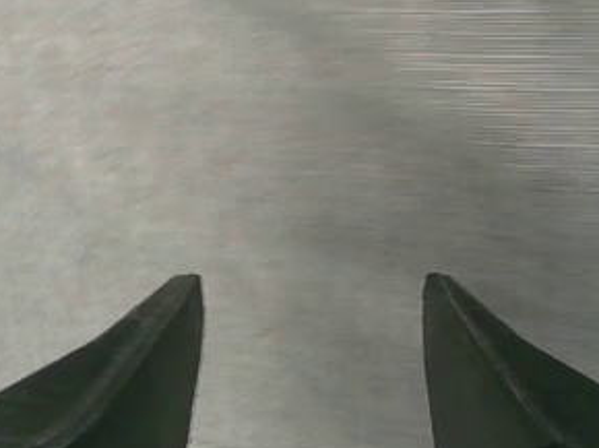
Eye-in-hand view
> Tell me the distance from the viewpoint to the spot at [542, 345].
The camera is 178 mm from the spot at [542, 345].
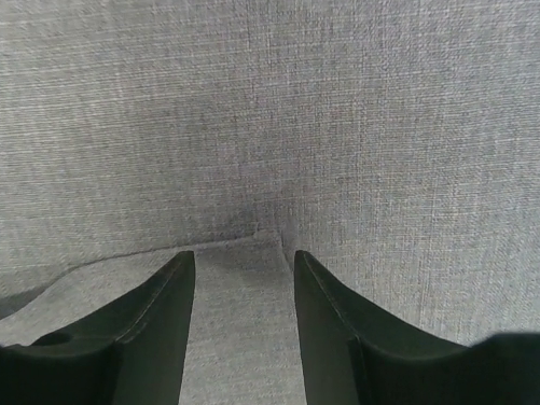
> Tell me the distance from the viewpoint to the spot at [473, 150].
The camera is 150 mm from the spot at [473, 150].
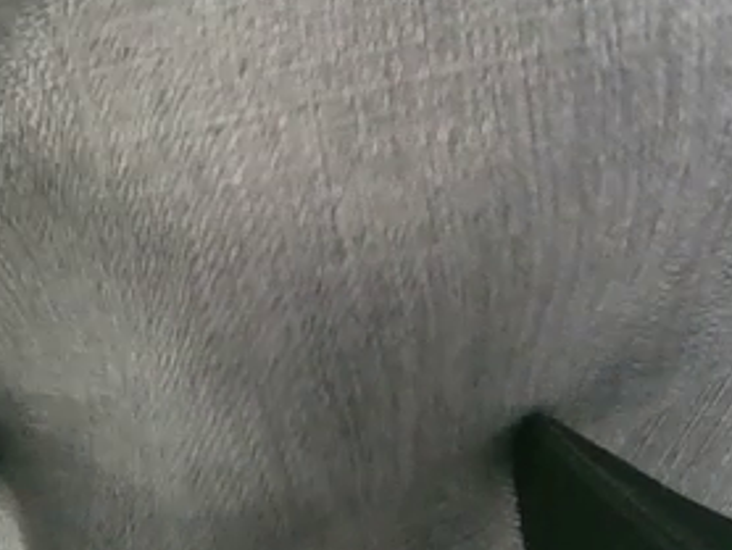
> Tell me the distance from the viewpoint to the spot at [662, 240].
The camera is 132 mm from the spot at [662, 240].
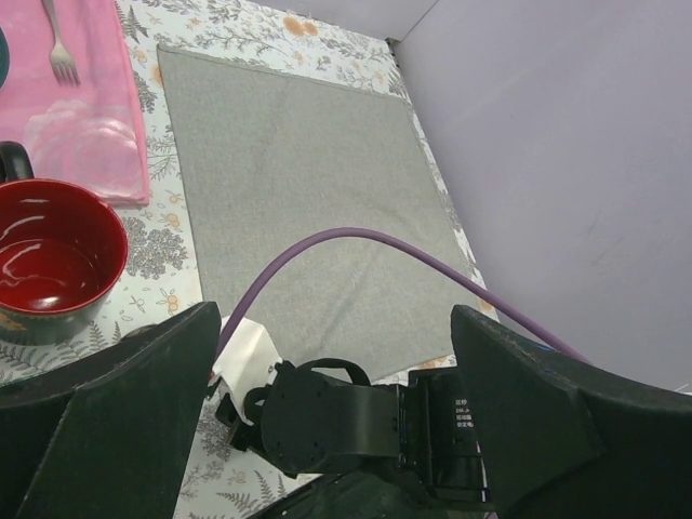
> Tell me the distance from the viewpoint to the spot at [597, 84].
The camera is 657 mm from the spot at [597, 84].
